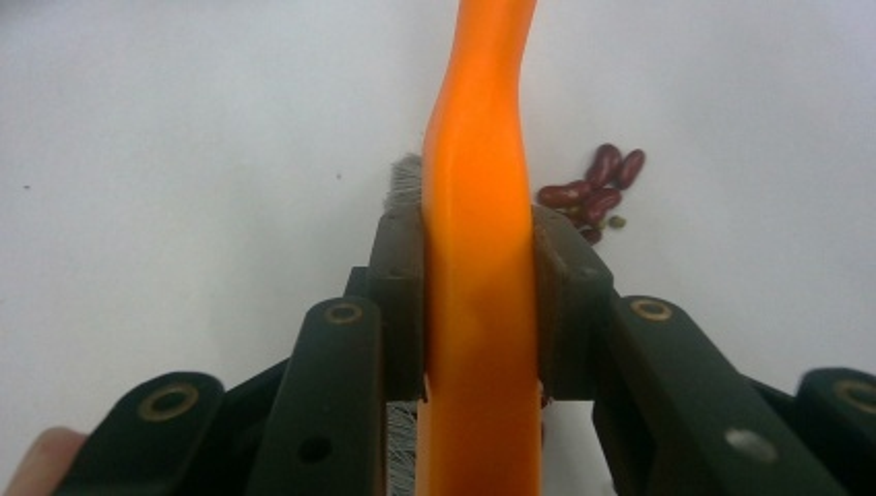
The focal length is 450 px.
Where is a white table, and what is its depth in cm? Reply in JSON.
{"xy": [186, 156], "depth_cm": 17.5}
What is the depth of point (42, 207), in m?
0.180
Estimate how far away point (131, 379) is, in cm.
16.0
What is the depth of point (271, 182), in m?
0.168
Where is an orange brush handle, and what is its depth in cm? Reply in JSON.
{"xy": [480, 207], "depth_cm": 8.0}
